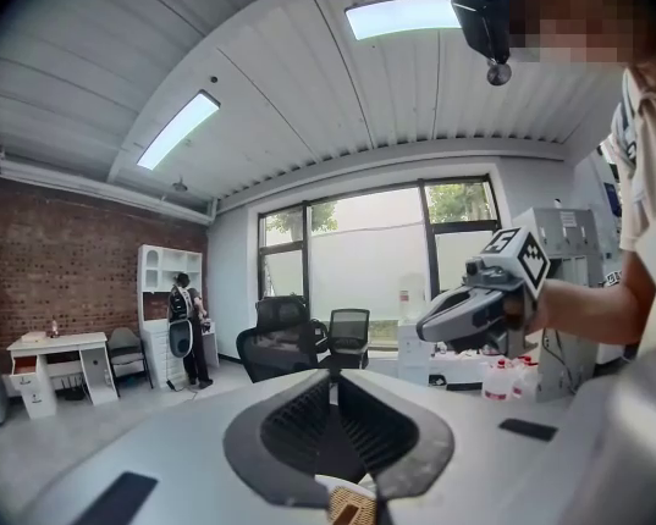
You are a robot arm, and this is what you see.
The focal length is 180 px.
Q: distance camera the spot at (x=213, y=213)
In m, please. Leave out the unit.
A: 3.04
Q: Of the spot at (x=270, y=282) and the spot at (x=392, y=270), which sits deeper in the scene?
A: spot at (x=270, y=282)
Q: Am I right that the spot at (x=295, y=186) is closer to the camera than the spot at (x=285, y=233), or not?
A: Yes.
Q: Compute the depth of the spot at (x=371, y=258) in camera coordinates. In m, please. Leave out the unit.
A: 2.44
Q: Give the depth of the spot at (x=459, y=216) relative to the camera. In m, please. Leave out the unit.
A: 2.07
